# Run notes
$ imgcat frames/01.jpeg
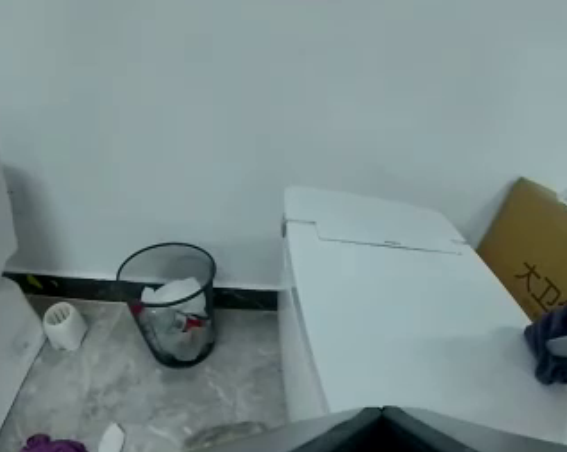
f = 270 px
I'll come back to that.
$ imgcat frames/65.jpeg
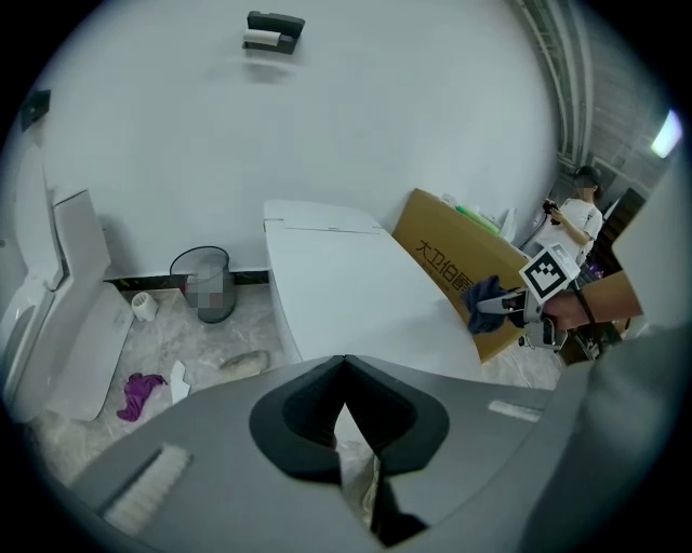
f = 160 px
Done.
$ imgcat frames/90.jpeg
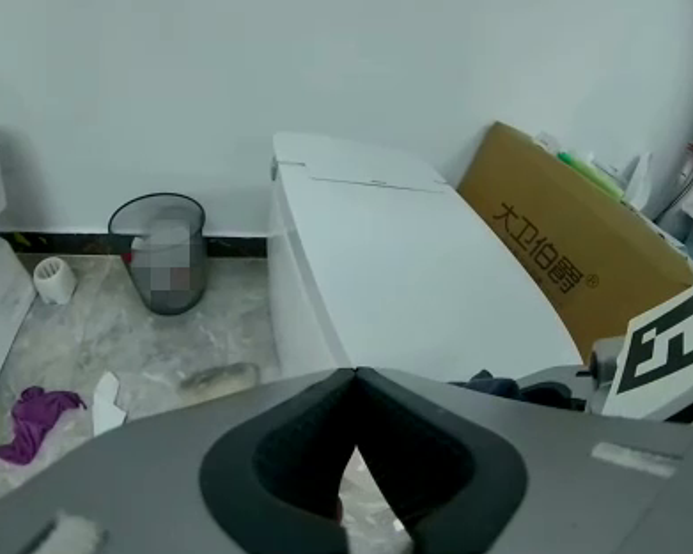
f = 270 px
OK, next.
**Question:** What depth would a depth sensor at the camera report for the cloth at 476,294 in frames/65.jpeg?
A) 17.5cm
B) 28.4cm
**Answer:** B) 28.4cm

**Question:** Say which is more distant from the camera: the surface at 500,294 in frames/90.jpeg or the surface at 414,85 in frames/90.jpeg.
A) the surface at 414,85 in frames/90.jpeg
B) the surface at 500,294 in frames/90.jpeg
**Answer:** A) the surface at 414,85 in frames/90.jpeg

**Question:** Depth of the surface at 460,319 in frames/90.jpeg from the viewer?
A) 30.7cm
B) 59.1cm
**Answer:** A) 30.7cm

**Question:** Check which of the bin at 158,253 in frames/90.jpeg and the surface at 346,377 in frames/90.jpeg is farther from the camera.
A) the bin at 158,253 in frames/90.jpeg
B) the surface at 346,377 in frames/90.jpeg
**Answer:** A) the bin at 158,253 in frames/90.jpeg

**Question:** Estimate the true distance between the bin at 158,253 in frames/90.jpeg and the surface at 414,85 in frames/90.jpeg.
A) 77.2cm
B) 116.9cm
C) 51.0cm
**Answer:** A) 77.2cm

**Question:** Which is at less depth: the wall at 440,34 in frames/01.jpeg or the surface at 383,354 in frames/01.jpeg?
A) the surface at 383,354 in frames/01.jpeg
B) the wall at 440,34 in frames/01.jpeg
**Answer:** A) the surface at 383,354 in frames/01.jpeg

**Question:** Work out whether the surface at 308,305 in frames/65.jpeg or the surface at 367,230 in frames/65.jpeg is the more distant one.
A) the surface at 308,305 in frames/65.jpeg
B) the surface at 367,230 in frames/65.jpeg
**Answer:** B) the surface at 367,230 in frames/65.jpeg

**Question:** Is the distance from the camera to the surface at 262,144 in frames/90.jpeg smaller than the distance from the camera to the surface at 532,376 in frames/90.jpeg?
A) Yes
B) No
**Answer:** B) No

